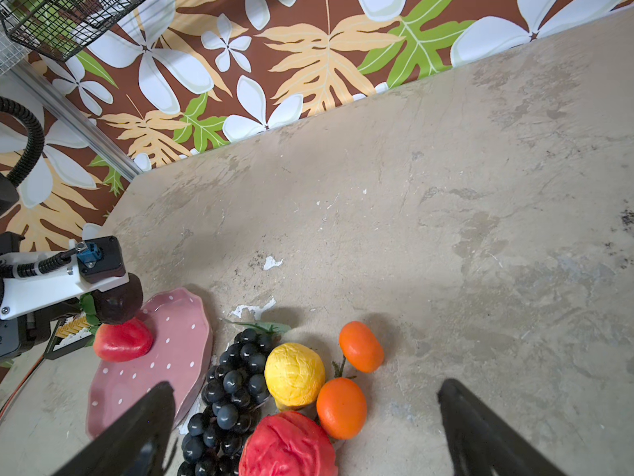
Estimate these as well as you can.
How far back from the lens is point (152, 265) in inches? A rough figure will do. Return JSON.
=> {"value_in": 20}
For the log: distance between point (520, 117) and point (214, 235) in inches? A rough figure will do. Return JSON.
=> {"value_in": 19}
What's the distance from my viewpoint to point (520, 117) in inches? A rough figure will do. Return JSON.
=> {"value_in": 14}
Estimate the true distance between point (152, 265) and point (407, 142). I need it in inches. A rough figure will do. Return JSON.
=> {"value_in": 19}
